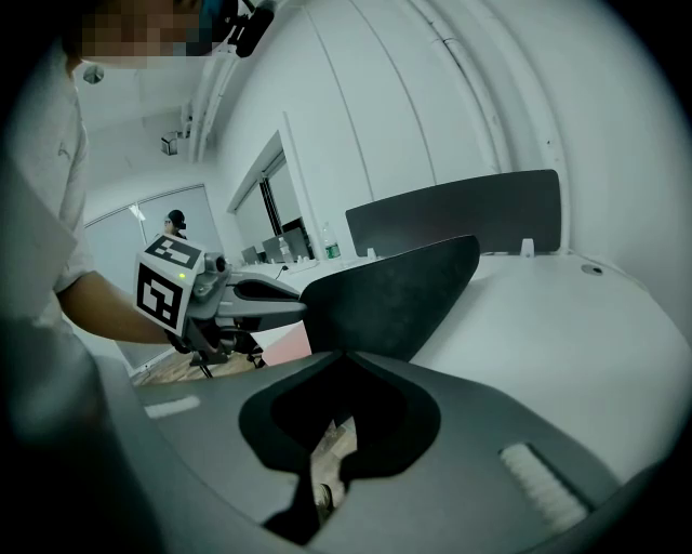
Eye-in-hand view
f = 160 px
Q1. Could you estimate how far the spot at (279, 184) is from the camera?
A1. 145.4 cm

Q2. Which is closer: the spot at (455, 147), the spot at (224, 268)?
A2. the spot at (224, 268)

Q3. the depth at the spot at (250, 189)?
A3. 178.6 cm

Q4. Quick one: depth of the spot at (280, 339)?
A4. 35.4 cm

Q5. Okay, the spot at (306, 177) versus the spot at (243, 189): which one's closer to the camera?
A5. the spot at (306, 177)

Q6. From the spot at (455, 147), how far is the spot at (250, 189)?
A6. 220.0 cm

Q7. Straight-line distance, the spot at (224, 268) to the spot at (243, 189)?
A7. 224.7 cm

